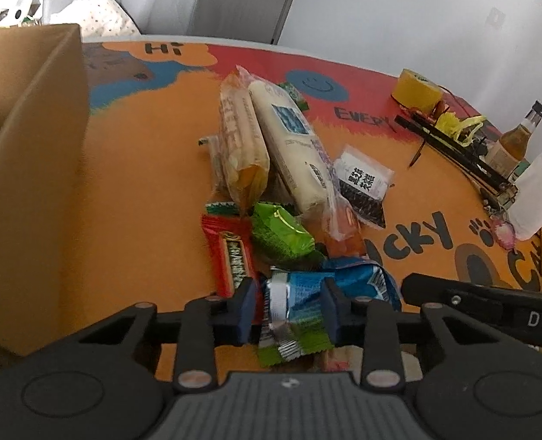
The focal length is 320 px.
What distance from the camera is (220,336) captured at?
3.87 inches

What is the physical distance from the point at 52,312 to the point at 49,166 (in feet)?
0.237

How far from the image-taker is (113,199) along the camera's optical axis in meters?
0.205

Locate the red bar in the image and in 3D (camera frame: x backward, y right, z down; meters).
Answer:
(231, 256), at (-0.182, -0.023, 0.021)

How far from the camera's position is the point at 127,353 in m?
0.068

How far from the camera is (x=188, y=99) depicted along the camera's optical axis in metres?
0.309

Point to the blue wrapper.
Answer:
(315, 286)

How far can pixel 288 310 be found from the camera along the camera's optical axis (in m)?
0.160

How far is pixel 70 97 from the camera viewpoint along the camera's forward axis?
15.8cm

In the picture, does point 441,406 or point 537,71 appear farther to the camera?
point 537,71

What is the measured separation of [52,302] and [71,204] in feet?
0.291

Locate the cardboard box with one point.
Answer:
(21, 178)

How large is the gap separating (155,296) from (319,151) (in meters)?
0.151

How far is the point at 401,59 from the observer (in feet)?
3.147

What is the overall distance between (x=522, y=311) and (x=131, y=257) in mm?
204

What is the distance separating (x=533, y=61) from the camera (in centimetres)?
52.3

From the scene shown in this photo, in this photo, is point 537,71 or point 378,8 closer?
point 537,71

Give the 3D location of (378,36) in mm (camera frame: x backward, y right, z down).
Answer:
(-1050, 410, -709)

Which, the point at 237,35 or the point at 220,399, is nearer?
the point at 220,399

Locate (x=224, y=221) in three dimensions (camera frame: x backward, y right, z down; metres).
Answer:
(-0.197, -0.028, 0.001)
